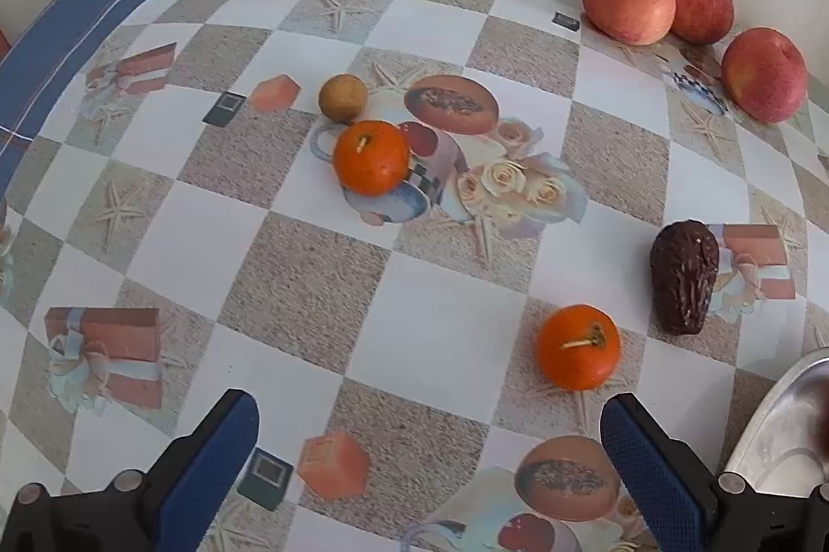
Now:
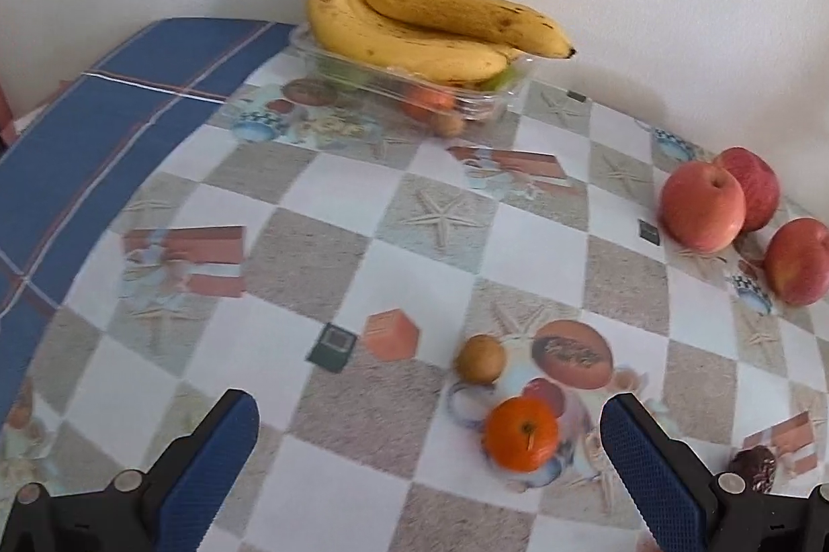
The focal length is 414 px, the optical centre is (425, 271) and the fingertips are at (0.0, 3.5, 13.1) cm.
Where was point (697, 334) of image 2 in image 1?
[613, 104]
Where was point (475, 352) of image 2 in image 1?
[331, 85]
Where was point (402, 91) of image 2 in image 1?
out of view
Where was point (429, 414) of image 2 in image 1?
[294, 150]
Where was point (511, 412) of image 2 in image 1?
[354, 129]
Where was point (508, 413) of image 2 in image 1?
[351, 131]
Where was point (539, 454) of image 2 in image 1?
[381, 171]
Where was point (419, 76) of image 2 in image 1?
out of view
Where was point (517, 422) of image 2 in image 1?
[356, 136]
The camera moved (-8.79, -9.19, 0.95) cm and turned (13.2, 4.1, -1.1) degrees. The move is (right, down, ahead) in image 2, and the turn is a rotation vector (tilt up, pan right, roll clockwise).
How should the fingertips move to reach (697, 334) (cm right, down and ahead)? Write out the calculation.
In image 1: (613, 104)
Lens distortion: too large to triangulate
Depth by eye ≈ 24.3 cm
Right of the camera ≈ 19.1 cm
Down from the camera ≈ 4.4 cm
Offset = (right, down, depth) − fingertips = (19.1, 4.4, 24.3) − (0.0, 3.5, 13.1) = (19.1, 0.9, 11.2) cm
If I closed now, would that point be between the fingertips? no
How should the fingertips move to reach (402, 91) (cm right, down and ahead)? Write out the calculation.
In image 1: out of view, so can't triangulate
Depth by eye ≈ 27.8 cm
Right of the camera ≈ -1.7 cm
Down from the camera ≈ -13.0 cm
Offset = (right, down, depth) − fingertips = (-1.7, -13.0, 27.8) − (0.0, 3.5, 13.1) = (-1.7, -16.5, 14.7) cm
If I closed now, would that point be between the fingertips? no
